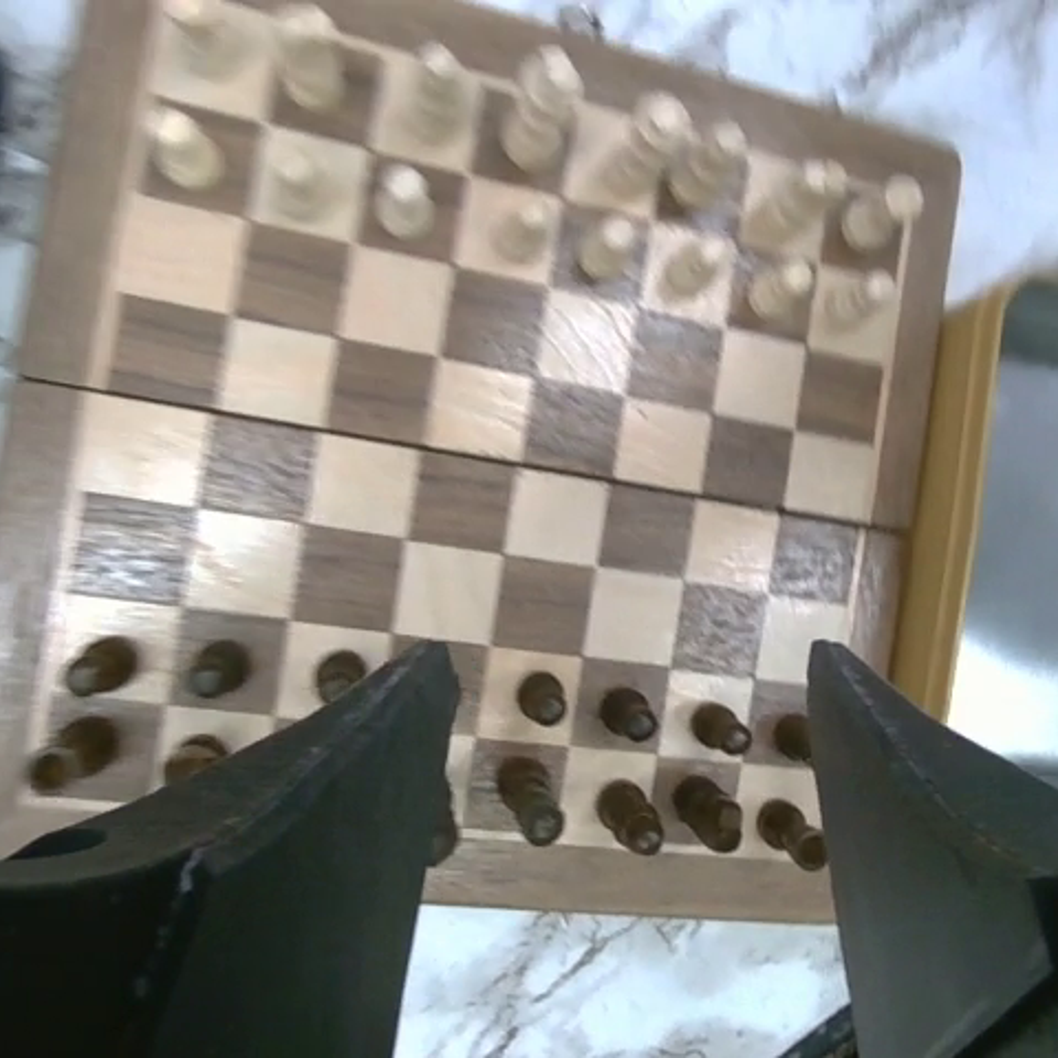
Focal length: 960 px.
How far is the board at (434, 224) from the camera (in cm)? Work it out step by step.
Real span ≈ 28.6 cm
Endpoints: (61, 159), (941, 313)
Apparent span = √((941 - 61)² + (313 - 159)²) = 893 px
Distance from the camera = focal length · real span / apparent span = 960 · 28.6 / 893 = 30.7 cm
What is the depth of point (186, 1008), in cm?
6.5
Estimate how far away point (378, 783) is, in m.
0.10
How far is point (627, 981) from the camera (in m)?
0.35
